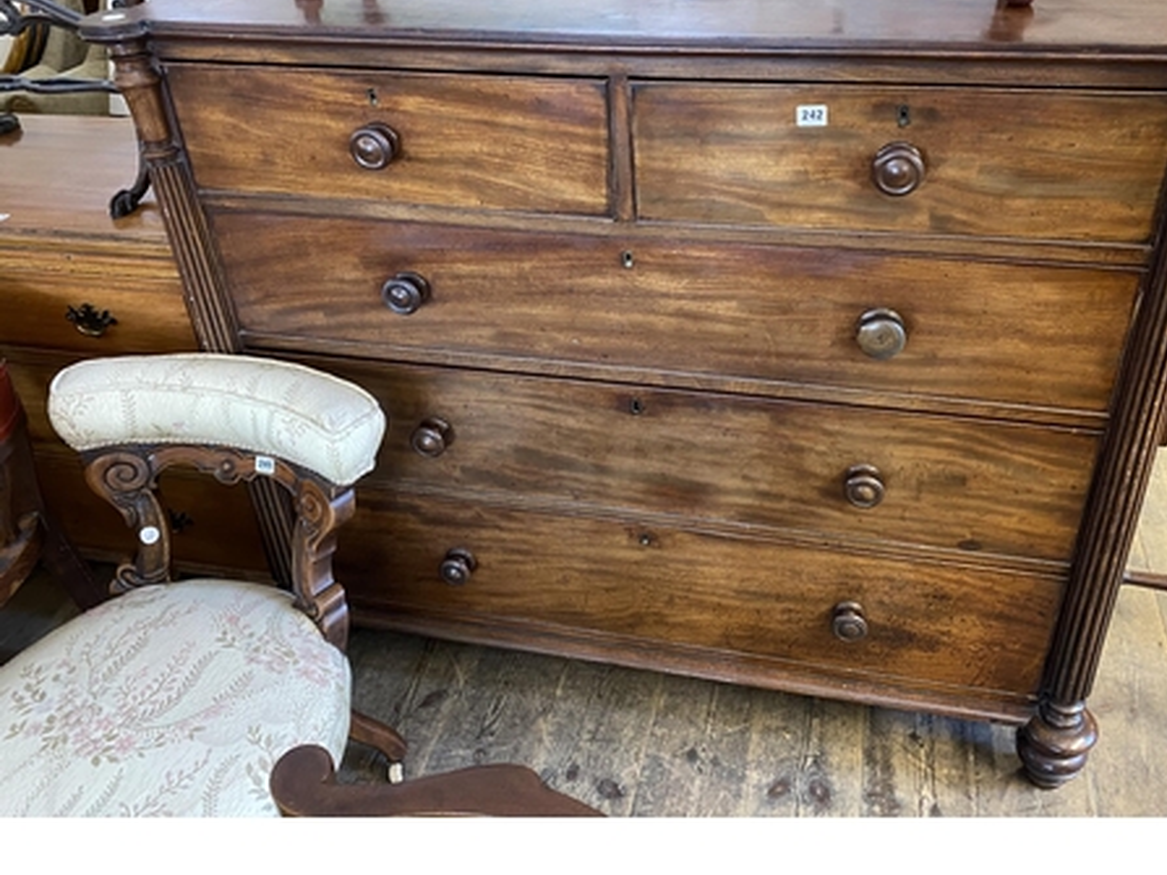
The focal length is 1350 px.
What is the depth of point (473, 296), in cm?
169.5
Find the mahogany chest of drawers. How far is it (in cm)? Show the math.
Location: (727, 288)
Edge pixels: (152, 163), (1165, 382)
Size in the image = sqrt((1165 - 152)^2 + (382 - 163)^2) = 1036 px
Real size ≈ 125.4 cm
Distance from the camera = focal length * real size / size in the image = 1350 * 125.4 / 1036 = 163.4 cm
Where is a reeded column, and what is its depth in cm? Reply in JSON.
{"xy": [1134, 434], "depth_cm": 157.1}
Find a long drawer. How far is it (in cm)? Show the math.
Location: (682, 309)
Edge pixels: (228, 270), (1121, 340)
Size in the image = sqrt((1121 - 228)^2 + (340 - 270)^2) = 896 px
Real size ≈ 108.5 cm
Distance from the camera = focal length * real size / size in the image = 1350 * 108.5 / 896 = 163.5 cm
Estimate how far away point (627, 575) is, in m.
1.903
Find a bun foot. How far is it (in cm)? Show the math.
Location: (1056, 743)
Edge pixels: (1032, 782), (1082, 703)
Size in the image = sqrt((1082 - 1032)^2 + (782 - 703)^2) = 93 px
Real size ≈ 12.7 cm
Distance from the camera = focal length * real size / size in the image = 1350 * 12.7 / 93 = 184.4 cm
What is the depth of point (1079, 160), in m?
1.434
